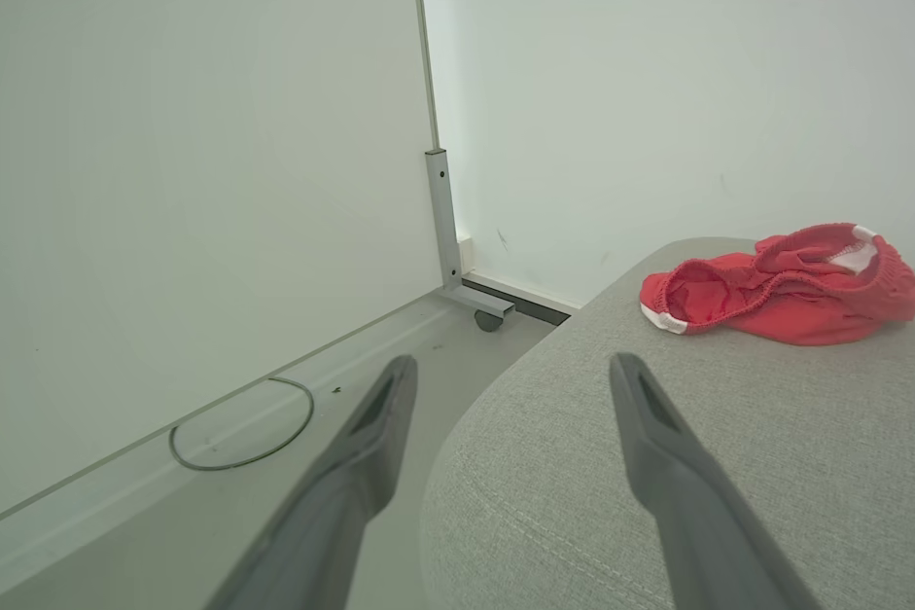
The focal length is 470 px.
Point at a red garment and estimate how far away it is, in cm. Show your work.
Pixel: (812, 293)
Edge pixels: (767, 239), (793, 343)
Span in pixels = √((793 - 767)² + (343 - 239)²) = 107 px
Real span ≈ 8.5 cm
Distance = focal length × real span / span in pixels = 470 × 8.5 / 107 = 37.3 cm
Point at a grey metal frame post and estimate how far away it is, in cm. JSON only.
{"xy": [492, 307], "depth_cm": 108.3}
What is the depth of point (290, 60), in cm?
70.8
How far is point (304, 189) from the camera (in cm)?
79.9
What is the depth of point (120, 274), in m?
0.644
